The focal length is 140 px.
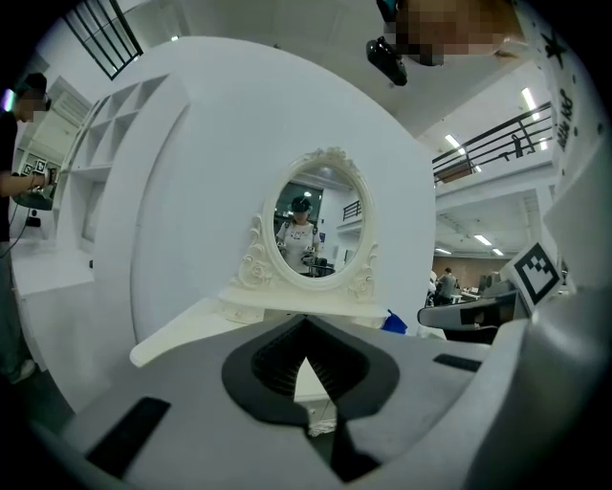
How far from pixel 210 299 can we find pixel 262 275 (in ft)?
0.930

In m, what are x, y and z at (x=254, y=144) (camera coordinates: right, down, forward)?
(-0.258, -0.522, 0.631)

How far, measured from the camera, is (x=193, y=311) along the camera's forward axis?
444 mm

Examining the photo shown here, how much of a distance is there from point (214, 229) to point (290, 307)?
1.572 feet

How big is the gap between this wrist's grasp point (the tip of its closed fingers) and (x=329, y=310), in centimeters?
49.9

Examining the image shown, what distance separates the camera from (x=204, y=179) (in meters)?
0.589

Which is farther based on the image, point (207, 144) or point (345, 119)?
point (345, 119)

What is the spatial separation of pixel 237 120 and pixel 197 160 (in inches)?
12.55

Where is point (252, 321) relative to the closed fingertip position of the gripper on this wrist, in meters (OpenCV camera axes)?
(-0.202, 0.226, 0.374)

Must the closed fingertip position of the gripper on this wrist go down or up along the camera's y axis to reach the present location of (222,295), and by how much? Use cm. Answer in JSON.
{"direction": "down", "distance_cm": 13.2}

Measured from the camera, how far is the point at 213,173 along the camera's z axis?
0.597 m

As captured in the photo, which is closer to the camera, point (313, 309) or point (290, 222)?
point (313, 309)

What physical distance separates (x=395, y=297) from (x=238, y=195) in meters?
1.020

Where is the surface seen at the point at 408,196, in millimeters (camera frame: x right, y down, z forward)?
(682, -323, 808)

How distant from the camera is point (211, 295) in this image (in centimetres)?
58.8

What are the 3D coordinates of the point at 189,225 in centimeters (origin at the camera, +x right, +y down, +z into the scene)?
(-54.6, -9.6, 57.6)

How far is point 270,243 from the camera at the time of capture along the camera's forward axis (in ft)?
1.998

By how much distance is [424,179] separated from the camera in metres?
0.868

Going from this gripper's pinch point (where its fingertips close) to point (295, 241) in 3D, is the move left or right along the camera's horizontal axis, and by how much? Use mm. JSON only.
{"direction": "left", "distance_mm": 51}

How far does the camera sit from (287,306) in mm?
517

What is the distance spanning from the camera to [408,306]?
0.795m

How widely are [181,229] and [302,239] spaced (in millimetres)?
593

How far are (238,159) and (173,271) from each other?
63.8 cm

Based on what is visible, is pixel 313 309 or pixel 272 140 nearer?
pixel 313 309

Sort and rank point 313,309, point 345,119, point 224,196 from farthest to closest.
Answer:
1. point 345,119
2. point 224,196
3. point 313,309

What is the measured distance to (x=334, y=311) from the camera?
555mm

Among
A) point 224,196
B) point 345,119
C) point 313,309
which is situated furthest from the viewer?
point 345,119
